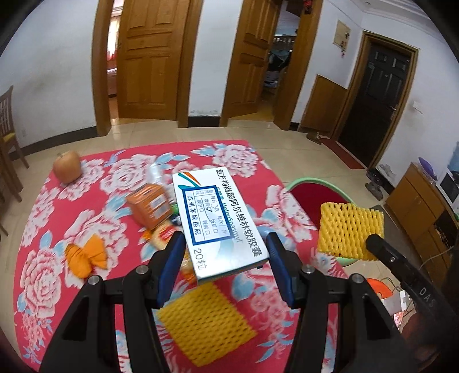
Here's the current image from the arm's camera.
> A hand reaching in from which edge of the photo is more likely to knock the orange box at pixel column 151, row 208, left or right?
left
> Is the orange box at pixel column 151, row 208 most distant from the right or left edge of the photo?
right
